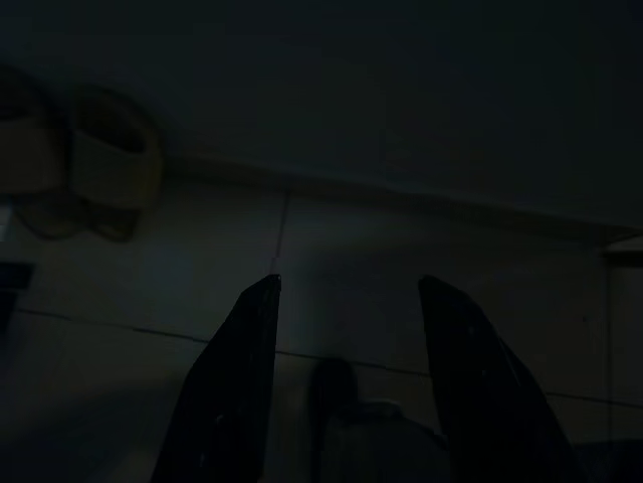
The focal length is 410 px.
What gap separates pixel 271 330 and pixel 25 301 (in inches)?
27.28

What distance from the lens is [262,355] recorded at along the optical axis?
81 millimetres

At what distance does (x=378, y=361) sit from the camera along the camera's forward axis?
62.1cm

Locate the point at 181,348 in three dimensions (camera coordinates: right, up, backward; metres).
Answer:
(-0.219, -0.165, -0.625)

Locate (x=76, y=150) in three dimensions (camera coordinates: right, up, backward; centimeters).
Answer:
(-30.1, 10.9, -49.5)

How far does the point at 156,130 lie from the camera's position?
50.3cm

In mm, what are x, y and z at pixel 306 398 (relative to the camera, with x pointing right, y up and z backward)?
(-27, -239, -618)

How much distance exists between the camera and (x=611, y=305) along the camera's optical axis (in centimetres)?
70.8

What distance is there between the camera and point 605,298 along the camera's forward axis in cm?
71.3

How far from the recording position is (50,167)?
50.4 cm

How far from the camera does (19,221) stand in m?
0.615

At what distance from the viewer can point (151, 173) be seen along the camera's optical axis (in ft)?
1.719

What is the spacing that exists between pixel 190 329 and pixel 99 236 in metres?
0.206

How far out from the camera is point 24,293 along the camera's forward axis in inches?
24.43
